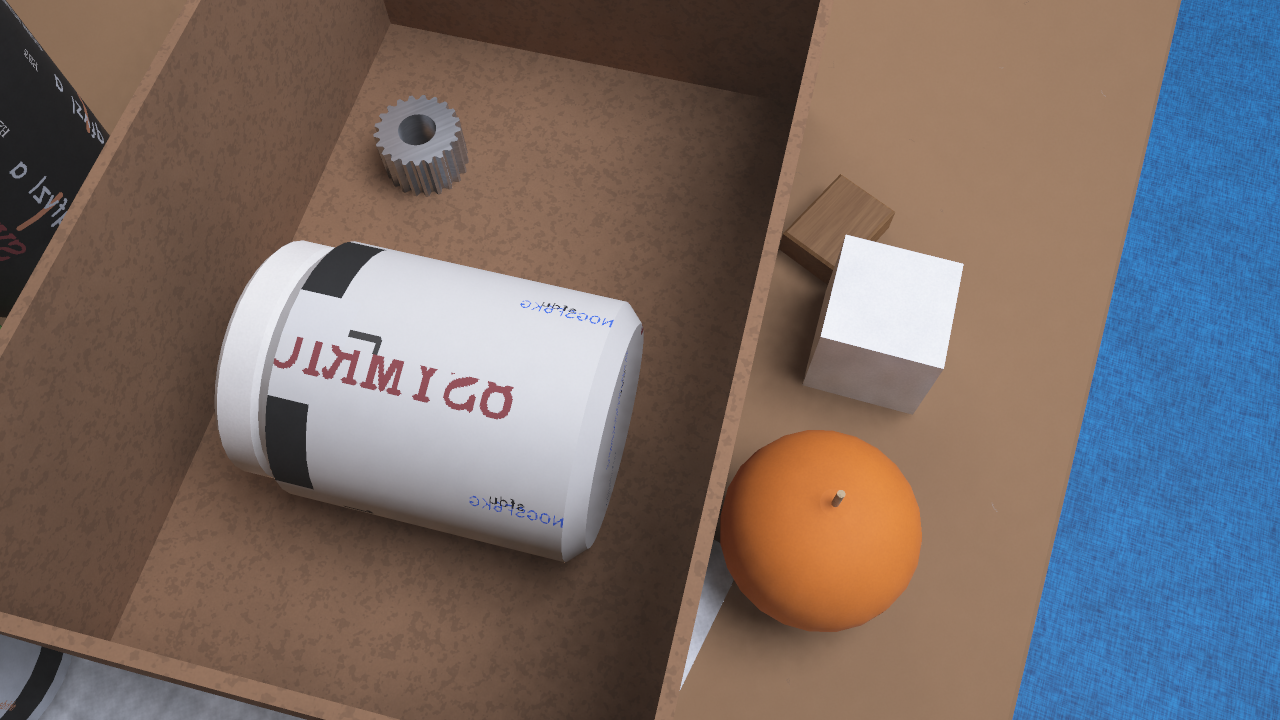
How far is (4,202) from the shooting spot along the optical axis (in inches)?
14.04

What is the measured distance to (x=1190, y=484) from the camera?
1062mm

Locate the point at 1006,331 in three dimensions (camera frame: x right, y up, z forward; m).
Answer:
(0.148, 0.012, 0.411)

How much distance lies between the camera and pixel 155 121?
0.315 meters

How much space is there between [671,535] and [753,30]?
0.208 m

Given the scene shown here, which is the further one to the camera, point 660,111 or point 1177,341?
point 1177,341

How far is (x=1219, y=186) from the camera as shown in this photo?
1215 millimetres

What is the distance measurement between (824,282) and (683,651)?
215mm

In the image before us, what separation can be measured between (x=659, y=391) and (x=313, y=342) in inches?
5.49

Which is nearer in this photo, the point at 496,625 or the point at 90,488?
the point at 90,488

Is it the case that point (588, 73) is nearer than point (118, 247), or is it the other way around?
point (118, 247)

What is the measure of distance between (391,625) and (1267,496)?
3.343ft

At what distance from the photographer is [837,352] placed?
36.8 cm

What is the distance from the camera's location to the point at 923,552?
1.226ft

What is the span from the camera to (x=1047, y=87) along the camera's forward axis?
0.462 m

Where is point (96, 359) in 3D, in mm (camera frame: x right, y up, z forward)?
(-167, 0, 313)

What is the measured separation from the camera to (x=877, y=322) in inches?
14.31
